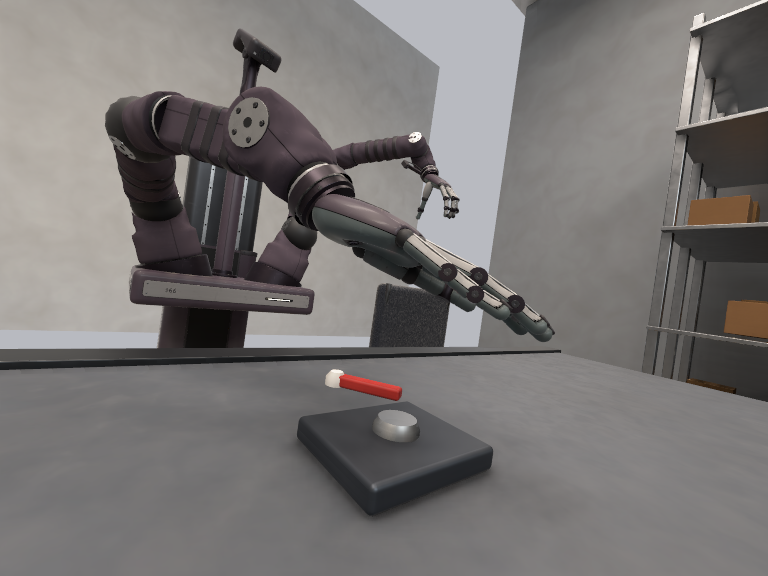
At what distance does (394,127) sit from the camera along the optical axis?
19.239ft

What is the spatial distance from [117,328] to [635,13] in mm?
6866

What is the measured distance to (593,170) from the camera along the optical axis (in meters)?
3.899

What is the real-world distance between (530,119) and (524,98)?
374 mm

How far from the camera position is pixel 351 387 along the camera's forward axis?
31.0 cm

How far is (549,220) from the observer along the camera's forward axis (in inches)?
167.10

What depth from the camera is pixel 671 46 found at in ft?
11.284

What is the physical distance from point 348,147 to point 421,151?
273 millimetres

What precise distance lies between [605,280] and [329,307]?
12.440ft

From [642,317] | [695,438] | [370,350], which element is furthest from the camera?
[642,317]

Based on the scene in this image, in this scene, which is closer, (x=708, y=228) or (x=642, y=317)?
(x=708, y=228)

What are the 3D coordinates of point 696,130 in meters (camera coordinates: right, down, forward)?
(1.991, -1.004, 2.103)

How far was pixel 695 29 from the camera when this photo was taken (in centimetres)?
212.0

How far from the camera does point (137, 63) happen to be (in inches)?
143.35

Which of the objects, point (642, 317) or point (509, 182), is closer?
point (642, 317)

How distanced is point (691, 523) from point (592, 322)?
407.3 centimetres

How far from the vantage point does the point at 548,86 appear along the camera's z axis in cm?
445.2

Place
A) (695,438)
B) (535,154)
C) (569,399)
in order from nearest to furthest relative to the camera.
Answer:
1. (695,438)
2. (569,399)
3. (535,154)

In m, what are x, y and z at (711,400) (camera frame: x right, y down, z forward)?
(0.741, 0.255, 0.747)

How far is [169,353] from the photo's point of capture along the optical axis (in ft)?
1.588

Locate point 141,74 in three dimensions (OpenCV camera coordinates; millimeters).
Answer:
(-2698, -2375, 3671)

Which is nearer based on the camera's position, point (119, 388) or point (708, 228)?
point (119, 388)

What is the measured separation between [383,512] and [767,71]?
12.742ft
